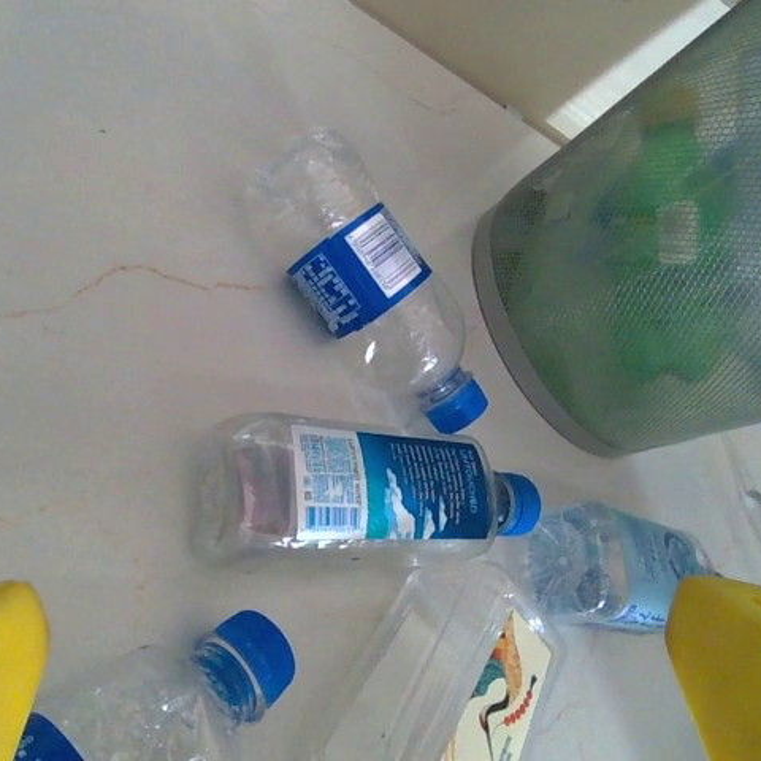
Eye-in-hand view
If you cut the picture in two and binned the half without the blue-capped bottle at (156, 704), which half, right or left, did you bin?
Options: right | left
right
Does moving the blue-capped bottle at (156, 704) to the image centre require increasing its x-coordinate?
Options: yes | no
yes
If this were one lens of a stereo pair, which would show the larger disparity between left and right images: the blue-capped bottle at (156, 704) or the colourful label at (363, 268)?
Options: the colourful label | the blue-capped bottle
the blue-capped bottle
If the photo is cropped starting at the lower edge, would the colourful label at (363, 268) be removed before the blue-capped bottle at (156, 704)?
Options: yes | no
no
